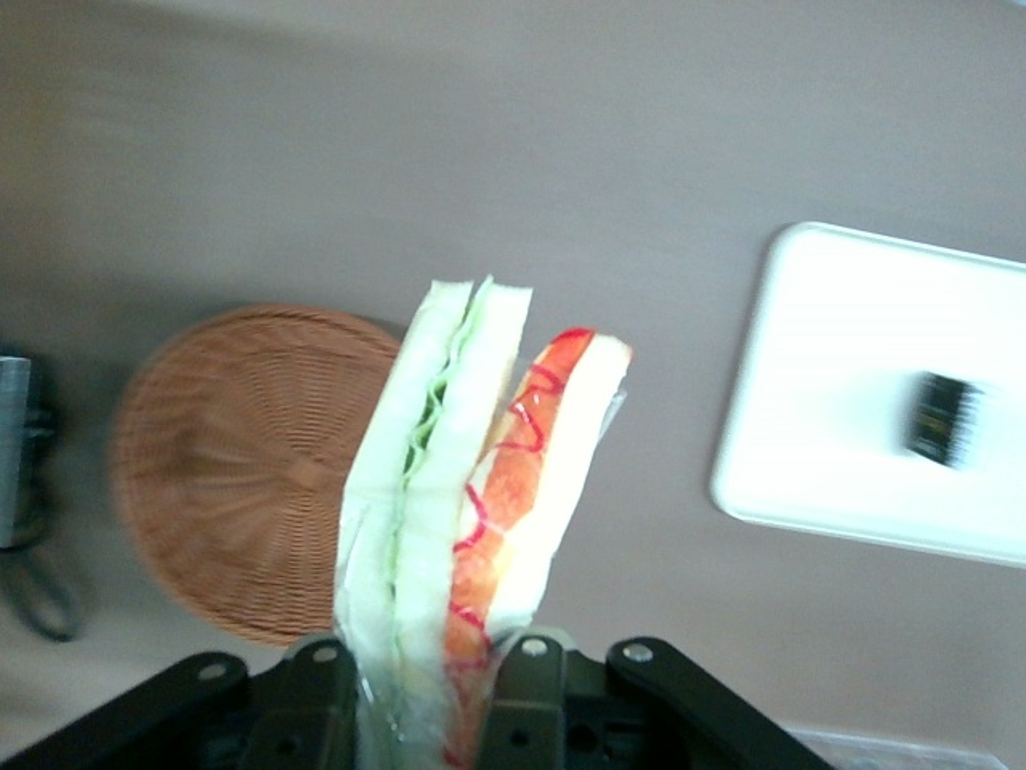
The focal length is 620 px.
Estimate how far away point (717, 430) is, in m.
0.554
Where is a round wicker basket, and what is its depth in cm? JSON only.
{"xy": [242, 466], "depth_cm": 53.6}
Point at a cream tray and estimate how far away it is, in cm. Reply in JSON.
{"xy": [834, 387], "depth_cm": 54.8}
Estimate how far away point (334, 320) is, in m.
0.468
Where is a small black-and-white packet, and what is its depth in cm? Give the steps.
Position in the image: (945, 417)
Edges: (936, 461), (955, 378)
Size in pixels = √((955 − 936)² + (461 − 378)²) = 85 px
Real size ≈ 7.2 cm
Depth = focal length × real size / size in pixels = 620 × 7.2 / 85 = 52.5 cm
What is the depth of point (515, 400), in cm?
14.0
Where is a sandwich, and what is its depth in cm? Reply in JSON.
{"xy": [467, 531], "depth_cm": 12.0}
